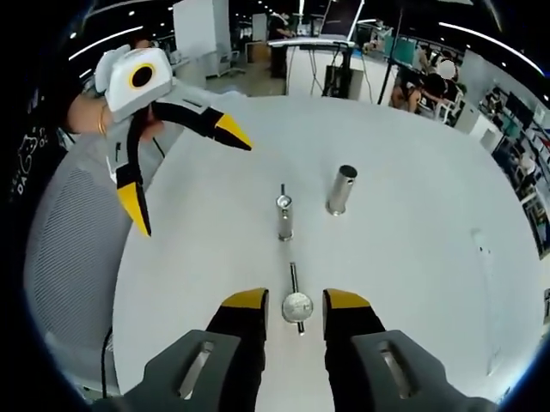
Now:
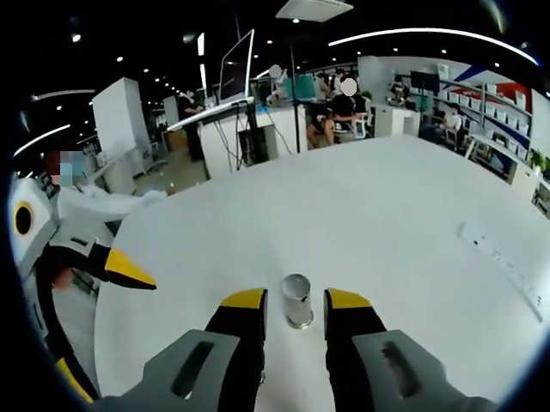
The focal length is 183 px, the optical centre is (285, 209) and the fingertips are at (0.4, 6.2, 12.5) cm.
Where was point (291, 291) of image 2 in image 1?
[341, 174]
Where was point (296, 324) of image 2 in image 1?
[333, 210]
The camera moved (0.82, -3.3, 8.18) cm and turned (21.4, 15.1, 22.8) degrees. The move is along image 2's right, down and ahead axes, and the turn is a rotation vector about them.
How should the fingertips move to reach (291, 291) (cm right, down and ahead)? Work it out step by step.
Match in image 1: (341, 174)
Lens distortion: too large to triangulate
Depth by eye ≈ 10.5 cm
Right of the camera ≈ 0.3 cm
Down from the camera ≈ 5.1 cm
Offset = (right, down, depth) - fingertips = (0.3, 5.1, 10.5) - (0.4, 6.2, 12.5) = (-0.1, -1.1, -2.0) cm
Between the fingers? maybe
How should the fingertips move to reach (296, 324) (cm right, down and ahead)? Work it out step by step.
Match in image 1: (333, 210)
Lens distortion: too large to triangulate
Depth by eye ≈ 13.5 cm
Right of the camera ≈ 1.0 cm
Down from the camera ≈ 9.9 cm
Offset = (right, down, depth) - fingertips = (1.0, 9.9, 13.5) - (0.4, 6.2, 12.5) = (0.6, 3.7, 1.0) cm
Between the fingers? no
